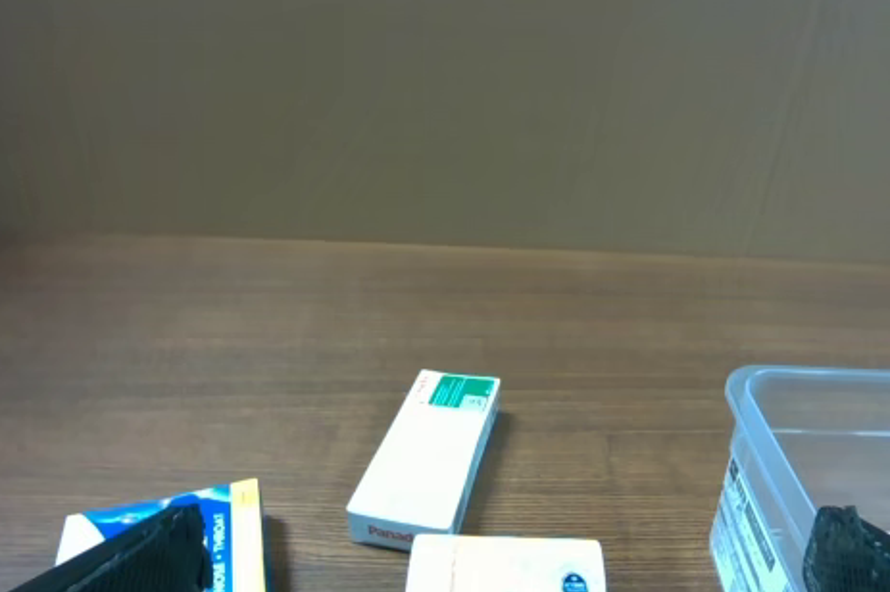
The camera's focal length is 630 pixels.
Input: For the next grasp on the white box near <414, 491>, shift left or shift right?
Output: Left
Input: I need the approach-axis distance from the fingertips to the white box near <414, 491>.
Output: 16.2 centimeters
